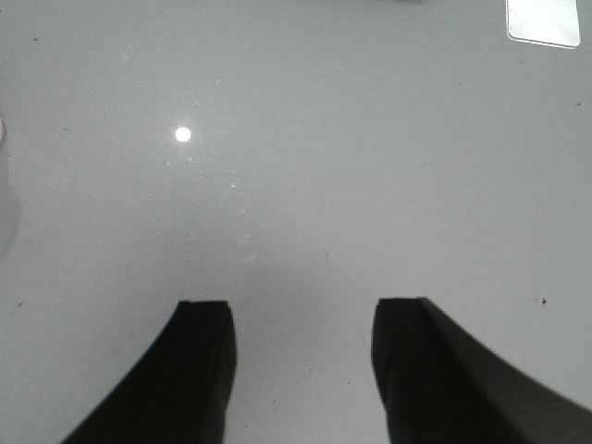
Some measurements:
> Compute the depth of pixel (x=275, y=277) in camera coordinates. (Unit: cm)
around 31.2 cm
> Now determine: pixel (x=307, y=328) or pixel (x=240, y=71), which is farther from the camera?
pixel (x=240, y=71)
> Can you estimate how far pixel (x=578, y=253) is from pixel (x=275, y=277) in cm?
around 21.8 cm
